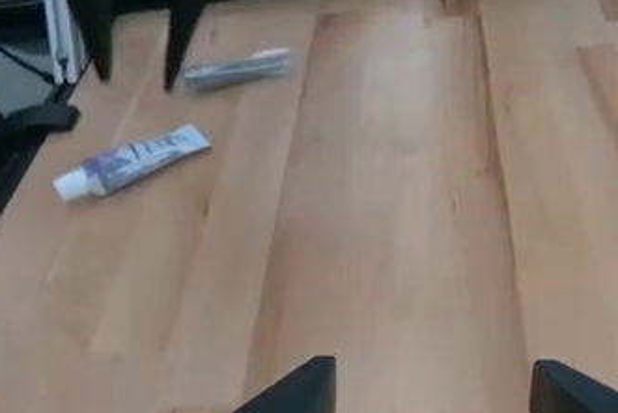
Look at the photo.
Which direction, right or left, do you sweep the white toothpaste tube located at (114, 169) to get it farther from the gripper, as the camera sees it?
left
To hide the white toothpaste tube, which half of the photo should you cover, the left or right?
left
